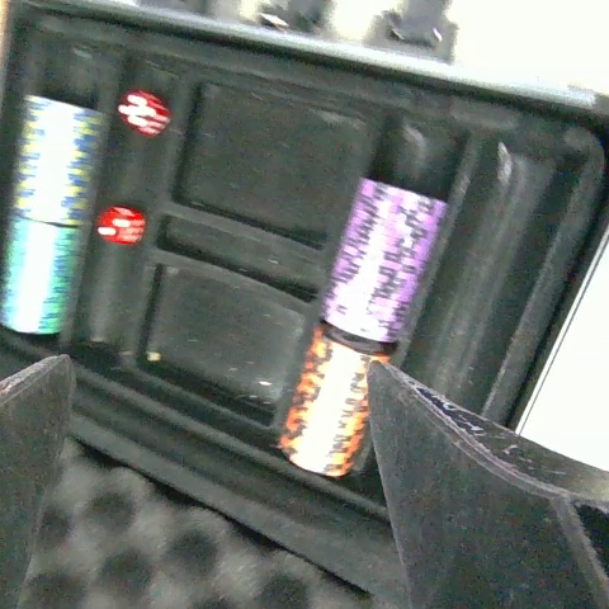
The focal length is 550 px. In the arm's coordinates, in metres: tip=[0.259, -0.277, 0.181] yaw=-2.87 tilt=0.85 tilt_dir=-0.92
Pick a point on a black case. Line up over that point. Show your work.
Black case: pixel (528, 152)
Going straight down, the gripper lands at: (329, 318)
Gap right in the picture ~ 0.082 m
Gap up in the picture ~ 0.076 m
Picture right, in the arm's axes = (cos(yaw), sin(yaw)) = (cos(-2.87), sin(-2.87)) = (-0.963, -0.268)
Picture up, in the arm's axes = (-sin(yaw), cos(yaw)) = (0.268, -0.963)
Move = gap right * picture right + gap up * picture up = 0.082 * (-0.963, -0.268) + 0.076 * (0.268, -0.963) = (-0.059, -0.095) m
Goal = tip + move = (0.259, -0.277) + (-0.059, -0.095) = (0.200, -0.372) m
Length of the move = sqrt((-0.059)**2 + (-0.095)**2) = 0.112 m
Lined up before moving (within 0.02 m)? 0.112 >= 0.02, so no
